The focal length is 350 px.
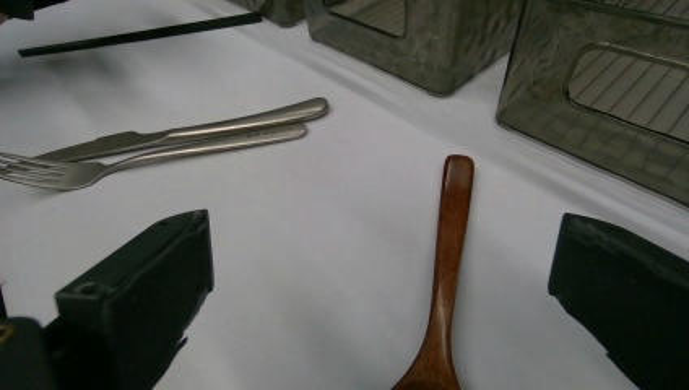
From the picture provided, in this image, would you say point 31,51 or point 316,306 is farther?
point 31,51

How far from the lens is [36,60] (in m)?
0.35

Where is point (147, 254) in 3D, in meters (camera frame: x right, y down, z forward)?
(-0.035, 0.011, 0.062)

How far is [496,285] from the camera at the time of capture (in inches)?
5.90

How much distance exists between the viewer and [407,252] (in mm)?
165

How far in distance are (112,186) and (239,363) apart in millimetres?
146

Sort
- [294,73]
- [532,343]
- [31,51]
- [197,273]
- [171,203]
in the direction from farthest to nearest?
[31,51], [294,73], [171,203], [532,343], [197,273]

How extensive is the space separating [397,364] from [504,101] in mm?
156

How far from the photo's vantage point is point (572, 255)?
3.07 inches

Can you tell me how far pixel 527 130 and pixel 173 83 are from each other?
26.7cm

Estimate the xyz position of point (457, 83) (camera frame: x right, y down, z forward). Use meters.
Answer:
(0.076, -0.074, 0.236)

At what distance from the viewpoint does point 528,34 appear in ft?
0.57

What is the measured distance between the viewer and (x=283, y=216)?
0.613 feet

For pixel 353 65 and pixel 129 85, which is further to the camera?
pixel 129 85

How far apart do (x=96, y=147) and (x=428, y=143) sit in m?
0.22

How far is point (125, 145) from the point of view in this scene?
23.5 cm

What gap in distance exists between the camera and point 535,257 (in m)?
0.16

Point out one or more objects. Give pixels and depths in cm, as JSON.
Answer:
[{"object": "wooden spoon", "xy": [442, 275], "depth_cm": 14.9}]
